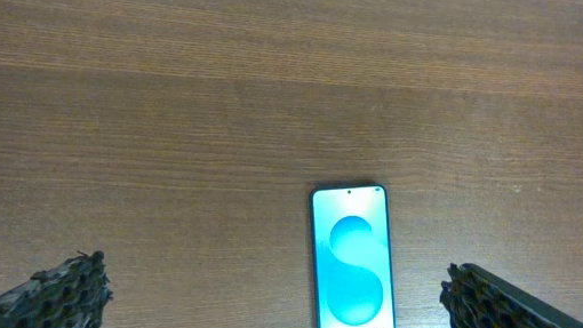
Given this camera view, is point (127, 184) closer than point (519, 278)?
Yes

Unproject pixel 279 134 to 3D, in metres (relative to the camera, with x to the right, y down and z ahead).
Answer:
(-0.012, -0.029, 0.354)

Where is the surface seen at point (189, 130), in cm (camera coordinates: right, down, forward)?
(-9.4, -3.0, 33.7)

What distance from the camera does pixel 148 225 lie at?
0.328 metres

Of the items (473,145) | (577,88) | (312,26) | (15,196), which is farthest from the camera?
(577,88)

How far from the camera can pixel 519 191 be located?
40.6 centimetres

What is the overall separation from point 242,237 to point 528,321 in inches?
11.35

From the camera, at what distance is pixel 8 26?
30.8 cm

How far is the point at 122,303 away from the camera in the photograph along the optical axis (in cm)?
32.2

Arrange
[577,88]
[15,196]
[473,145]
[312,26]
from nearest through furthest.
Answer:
[15,196] < [312,26] < [473,145] < [577,88]

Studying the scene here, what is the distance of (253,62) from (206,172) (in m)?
0.113

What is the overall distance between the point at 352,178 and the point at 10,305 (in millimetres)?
321

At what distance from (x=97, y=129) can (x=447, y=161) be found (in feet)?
1.120

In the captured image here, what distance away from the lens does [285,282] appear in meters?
0.351

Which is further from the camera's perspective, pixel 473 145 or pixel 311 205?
pixel 473 145

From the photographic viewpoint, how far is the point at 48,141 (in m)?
0.313

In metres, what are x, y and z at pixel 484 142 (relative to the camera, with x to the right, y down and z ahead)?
(0.206, -0.023, 0.400)

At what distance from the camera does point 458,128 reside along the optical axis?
0.394 m

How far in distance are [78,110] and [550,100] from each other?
0.490m

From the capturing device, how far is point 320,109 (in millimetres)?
363

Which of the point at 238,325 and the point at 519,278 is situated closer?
the point at 238,325

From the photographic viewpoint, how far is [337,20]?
0.370 metres

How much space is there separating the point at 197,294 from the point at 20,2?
0.986ft
